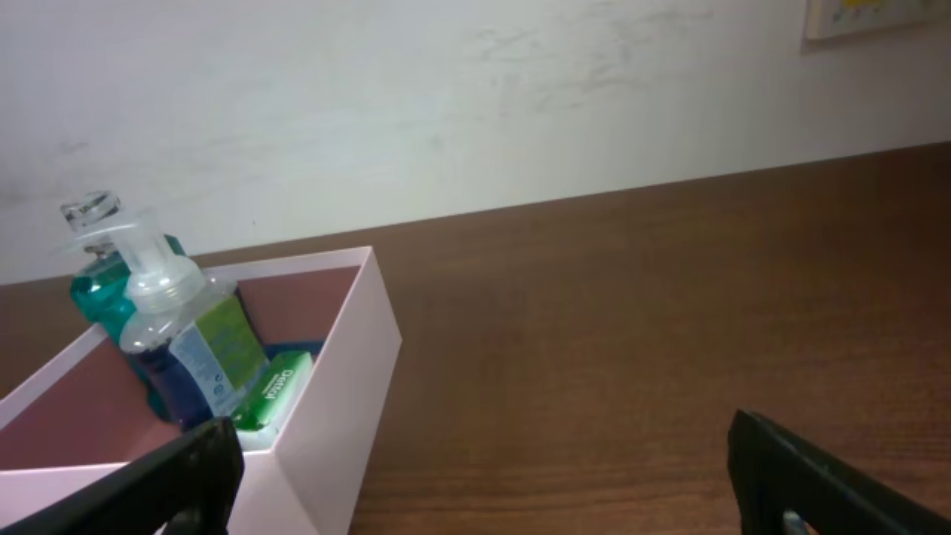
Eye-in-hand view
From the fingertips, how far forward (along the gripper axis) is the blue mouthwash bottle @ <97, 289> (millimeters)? 203 mm
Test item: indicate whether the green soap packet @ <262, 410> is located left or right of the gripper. Left
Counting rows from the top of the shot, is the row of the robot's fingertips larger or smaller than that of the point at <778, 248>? Larger
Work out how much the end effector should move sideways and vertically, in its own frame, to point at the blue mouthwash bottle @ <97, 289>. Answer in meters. 0.245 m to the left, then 0.072 m down
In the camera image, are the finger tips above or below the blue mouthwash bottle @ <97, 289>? Below
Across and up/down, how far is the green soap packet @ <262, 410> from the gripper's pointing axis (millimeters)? 102 mm to the left, then 90 mm down
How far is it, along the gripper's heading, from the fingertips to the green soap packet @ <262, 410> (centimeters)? 11.1 cm
